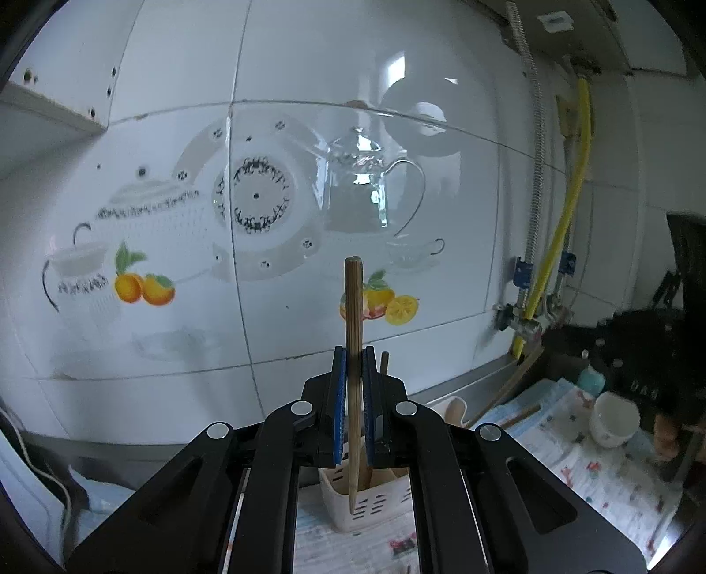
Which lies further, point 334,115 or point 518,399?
point 518,399

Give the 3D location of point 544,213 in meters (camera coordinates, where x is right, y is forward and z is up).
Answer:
(0.336, 0.386, 0.128)

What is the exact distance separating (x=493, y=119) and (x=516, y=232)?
17.4 centimetres

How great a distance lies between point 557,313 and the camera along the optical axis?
403mm

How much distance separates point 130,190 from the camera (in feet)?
0.528

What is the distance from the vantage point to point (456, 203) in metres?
0.298

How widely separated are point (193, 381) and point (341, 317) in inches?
6.90

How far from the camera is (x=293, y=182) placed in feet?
0.726

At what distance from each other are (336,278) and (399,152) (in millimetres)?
144

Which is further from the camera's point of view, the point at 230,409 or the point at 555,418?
the point at 555,418

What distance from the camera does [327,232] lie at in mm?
248

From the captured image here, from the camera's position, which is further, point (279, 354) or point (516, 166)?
point (516, 166)

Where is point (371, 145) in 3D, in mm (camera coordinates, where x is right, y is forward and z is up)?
(16, 238, 135)

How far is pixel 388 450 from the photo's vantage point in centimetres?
6.7

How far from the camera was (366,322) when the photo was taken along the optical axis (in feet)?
0.971

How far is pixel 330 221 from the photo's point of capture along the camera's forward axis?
0.247m

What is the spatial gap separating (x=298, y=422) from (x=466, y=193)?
0.315 meters

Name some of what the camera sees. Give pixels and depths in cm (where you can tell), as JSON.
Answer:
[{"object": "white slotted utensil holder", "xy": [384, 504], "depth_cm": 22.7}, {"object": "white cup", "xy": [613, 419]}, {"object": "long wooden chopstick", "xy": [353, 318]}]
